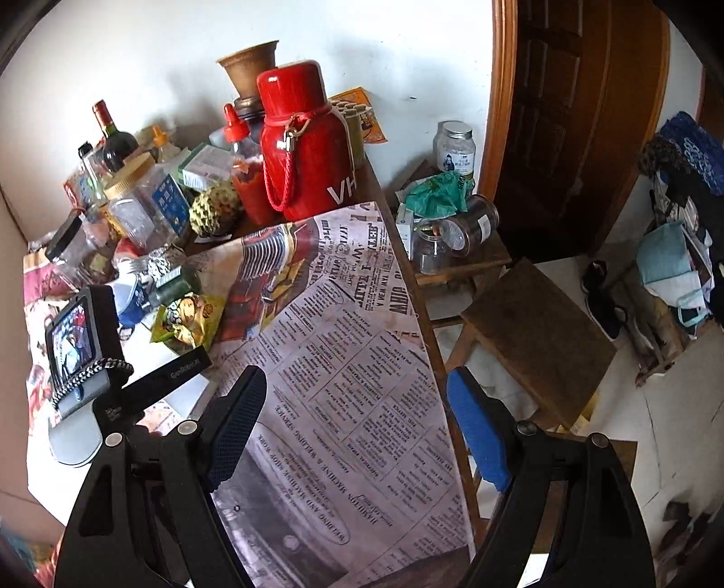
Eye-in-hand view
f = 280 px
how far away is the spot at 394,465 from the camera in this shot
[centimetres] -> About 18.2 cm.
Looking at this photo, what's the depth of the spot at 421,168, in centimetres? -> Estimated at 65.2 cm.
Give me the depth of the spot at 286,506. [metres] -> 0.167 m, roughly.
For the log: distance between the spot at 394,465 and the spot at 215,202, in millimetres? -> 362 mm or so.
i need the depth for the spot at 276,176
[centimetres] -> Approximately 27.7 cm.
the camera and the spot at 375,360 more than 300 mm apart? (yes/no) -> No
